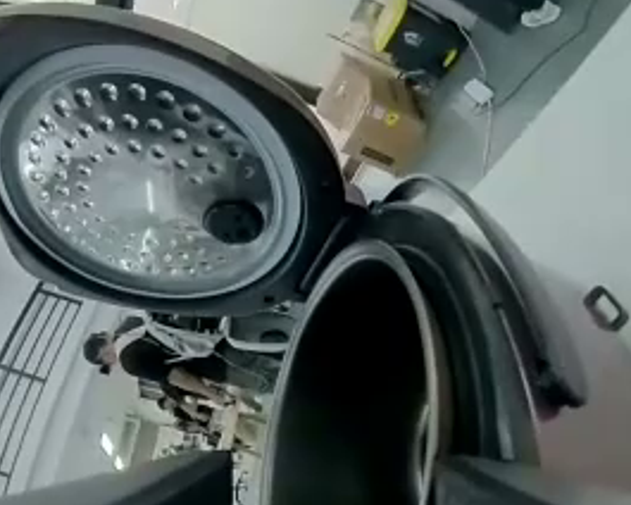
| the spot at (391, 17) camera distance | 7.1 feet |
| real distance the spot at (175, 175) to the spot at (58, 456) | 16.1 feet |
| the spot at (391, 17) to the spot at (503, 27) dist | 2.4 feet |
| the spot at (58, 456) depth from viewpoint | 10.8 feet |
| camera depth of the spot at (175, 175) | 0.6 feet |
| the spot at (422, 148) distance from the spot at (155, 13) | 8.1 feet |
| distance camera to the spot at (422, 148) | 7.9 feet |
